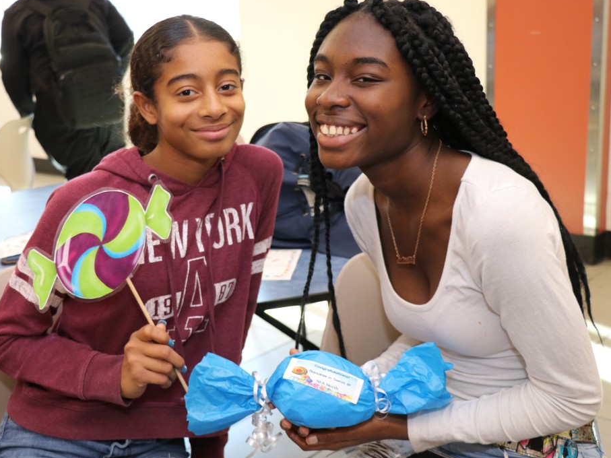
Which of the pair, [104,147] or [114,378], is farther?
[104,147]

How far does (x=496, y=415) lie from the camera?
1.32m

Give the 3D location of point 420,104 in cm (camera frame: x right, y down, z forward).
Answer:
(21, -23, 136)

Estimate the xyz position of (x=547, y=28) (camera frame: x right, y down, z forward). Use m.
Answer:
(1.39, -1.15, 4.26)

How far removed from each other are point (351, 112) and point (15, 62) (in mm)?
3283

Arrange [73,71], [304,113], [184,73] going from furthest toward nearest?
1. [304,113]
2. [73,71]
3. [184,73]

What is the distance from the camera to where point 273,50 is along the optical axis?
587 cm

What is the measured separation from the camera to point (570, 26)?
419cm

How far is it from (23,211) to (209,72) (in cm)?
158

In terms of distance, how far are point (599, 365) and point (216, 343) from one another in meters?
2.04

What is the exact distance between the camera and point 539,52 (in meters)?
4.32

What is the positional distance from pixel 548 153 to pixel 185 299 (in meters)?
3.36

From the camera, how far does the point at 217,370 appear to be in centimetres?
124

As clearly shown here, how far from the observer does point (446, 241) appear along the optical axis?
53.7 inches

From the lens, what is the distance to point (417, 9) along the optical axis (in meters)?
1.38

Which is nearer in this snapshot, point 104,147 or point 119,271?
point 119,271

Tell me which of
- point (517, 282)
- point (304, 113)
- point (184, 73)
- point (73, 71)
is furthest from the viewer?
point (304, 113)

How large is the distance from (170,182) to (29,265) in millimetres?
349

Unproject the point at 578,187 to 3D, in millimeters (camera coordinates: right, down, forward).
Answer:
(1595, -243, 4370)

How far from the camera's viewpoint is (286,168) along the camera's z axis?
8.56ft

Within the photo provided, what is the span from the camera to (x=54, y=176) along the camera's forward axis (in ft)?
25.7

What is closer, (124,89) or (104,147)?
(124,89)

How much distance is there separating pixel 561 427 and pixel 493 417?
0.11 metres
